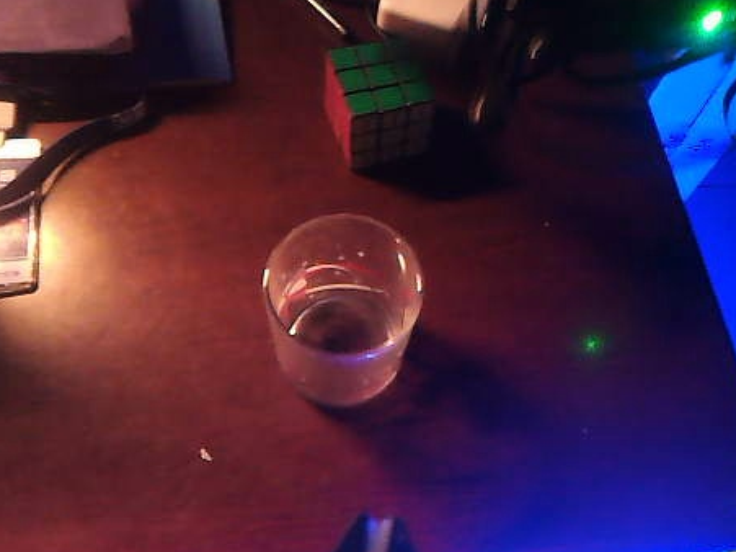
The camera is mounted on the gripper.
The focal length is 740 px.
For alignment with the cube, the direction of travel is left.
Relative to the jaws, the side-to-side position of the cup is 5.7 cm left.
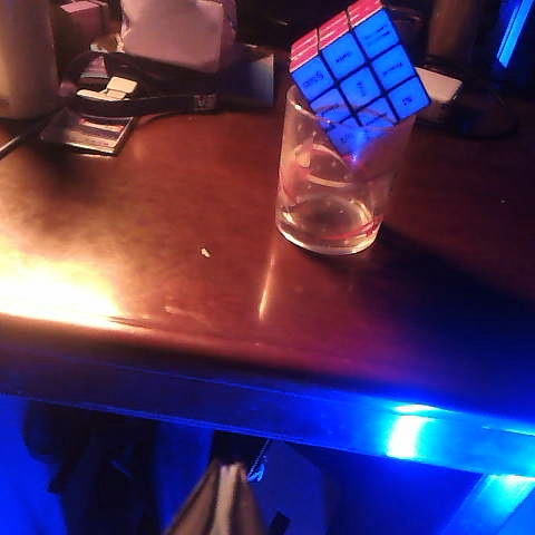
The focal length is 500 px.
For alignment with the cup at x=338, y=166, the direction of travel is right.
